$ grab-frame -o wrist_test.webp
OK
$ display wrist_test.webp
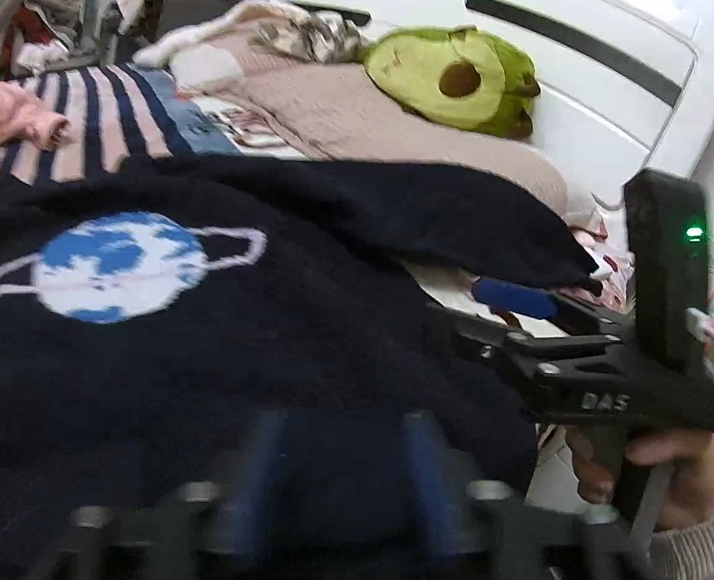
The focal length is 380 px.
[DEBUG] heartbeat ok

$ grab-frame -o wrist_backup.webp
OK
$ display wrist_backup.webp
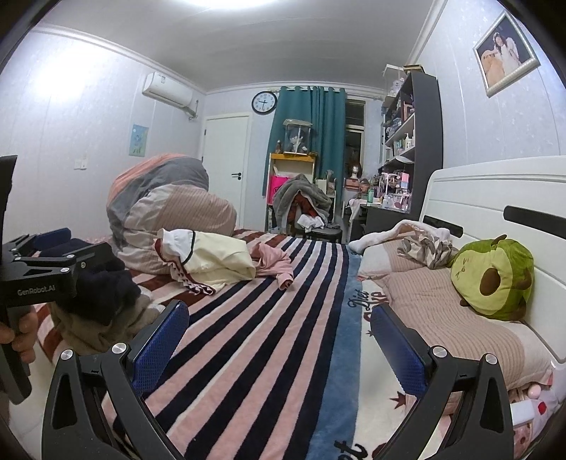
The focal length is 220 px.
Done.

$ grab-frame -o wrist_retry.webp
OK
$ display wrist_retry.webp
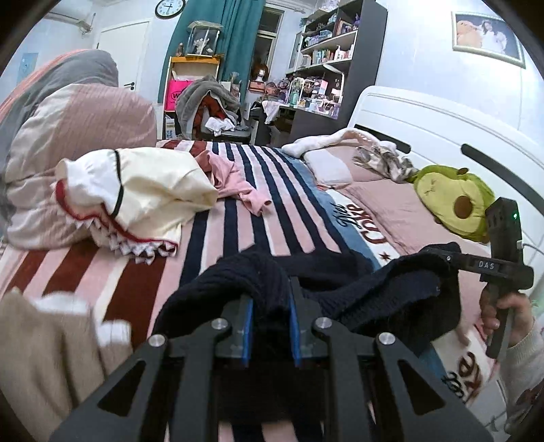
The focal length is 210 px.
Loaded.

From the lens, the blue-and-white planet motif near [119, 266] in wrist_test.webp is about 249 mm away.
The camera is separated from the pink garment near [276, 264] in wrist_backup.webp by 900 mm.
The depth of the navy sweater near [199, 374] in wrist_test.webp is 190 mm.
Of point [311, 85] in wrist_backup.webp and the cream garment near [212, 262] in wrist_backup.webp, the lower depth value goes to the cream garment near [212, 262] in wrist_backup.webp.
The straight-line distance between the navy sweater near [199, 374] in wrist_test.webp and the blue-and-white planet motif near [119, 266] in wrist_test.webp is 130 mm.
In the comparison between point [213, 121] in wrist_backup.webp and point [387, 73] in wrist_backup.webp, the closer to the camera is point [387, 73] in wrist_backup.webp.
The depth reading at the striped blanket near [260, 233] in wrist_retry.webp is 474 mm.
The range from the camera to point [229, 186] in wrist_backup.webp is 3378 mm.
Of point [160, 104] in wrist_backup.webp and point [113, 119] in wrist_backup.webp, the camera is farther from point [160, 104] in wrist_backup.webp.
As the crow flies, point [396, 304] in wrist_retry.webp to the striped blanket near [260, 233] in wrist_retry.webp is 348 mm.
